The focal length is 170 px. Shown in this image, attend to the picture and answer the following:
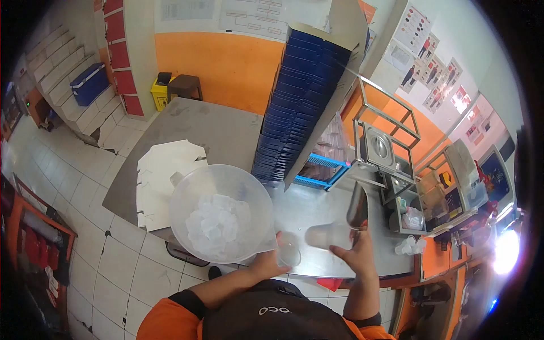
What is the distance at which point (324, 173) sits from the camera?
656 millimetres

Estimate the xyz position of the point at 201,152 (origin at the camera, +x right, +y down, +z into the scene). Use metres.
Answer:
(-0.243, -0.069, 0.681)

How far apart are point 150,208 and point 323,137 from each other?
677 mm

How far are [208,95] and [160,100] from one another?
0.584 metres

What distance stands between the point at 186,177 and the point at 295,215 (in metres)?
0.429

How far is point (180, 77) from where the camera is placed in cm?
157.7

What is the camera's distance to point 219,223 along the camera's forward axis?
1.307 ft

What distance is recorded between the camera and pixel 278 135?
417 millimetres

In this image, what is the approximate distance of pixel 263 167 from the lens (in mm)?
549

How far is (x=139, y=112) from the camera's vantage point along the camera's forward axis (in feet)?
4.959

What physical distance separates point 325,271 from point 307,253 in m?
0.107

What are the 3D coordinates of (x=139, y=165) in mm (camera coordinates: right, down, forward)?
(-500, -17, 590)

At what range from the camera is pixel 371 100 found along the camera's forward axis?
1326 mm

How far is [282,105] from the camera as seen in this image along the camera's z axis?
0.350m

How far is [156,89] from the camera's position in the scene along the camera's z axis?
147.0cm

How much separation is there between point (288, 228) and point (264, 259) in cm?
21.2

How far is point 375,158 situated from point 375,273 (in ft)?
1.311

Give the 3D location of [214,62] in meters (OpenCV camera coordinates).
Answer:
(-0.462, -1.063, 1.464)
